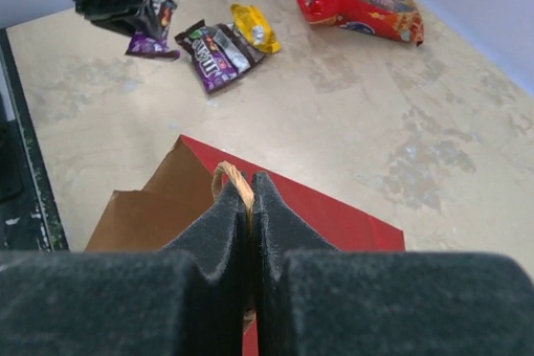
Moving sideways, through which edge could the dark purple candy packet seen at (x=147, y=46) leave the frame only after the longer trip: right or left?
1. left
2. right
2
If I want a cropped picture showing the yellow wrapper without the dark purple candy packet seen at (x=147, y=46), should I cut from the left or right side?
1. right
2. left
2
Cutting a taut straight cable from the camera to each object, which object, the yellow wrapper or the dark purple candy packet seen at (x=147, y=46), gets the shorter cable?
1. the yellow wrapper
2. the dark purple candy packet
2
